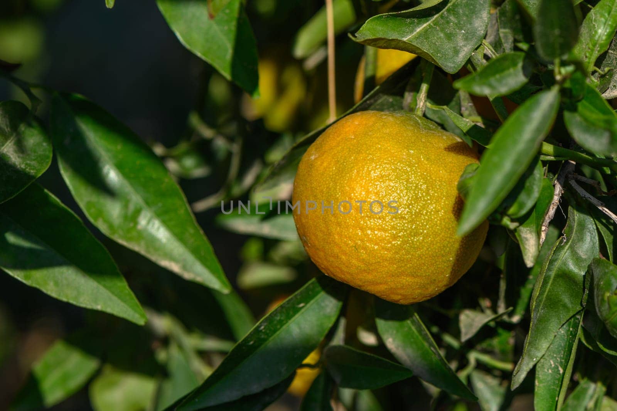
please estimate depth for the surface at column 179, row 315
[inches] approximately 16.0 inches
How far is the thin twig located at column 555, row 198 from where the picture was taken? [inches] approximately 9.7 inches
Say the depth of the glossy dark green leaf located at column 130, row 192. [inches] approximately 11.9 inches
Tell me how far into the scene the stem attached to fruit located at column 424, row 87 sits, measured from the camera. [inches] approximately 10.6 inches
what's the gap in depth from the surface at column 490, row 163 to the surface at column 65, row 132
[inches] approximately 3.9 inches
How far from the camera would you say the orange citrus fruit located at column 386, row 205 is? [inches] approximately 9.5 inches
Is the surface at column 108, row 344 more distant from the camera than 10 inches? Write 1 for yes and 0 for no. 1
